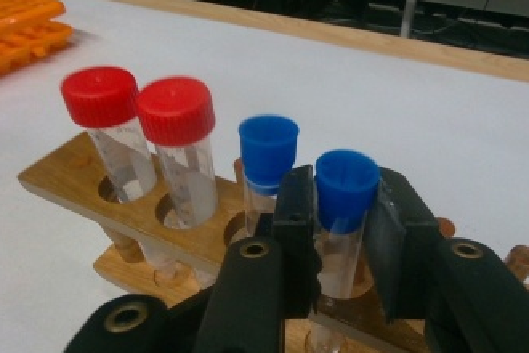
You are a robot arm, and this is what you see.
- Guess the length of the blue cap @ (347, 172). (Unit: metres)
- 0.020 m
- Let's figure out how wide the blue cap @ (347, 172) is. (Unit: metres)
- 0.014 m
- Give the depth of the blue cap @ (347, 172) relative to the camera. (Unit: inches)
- 3.4 in
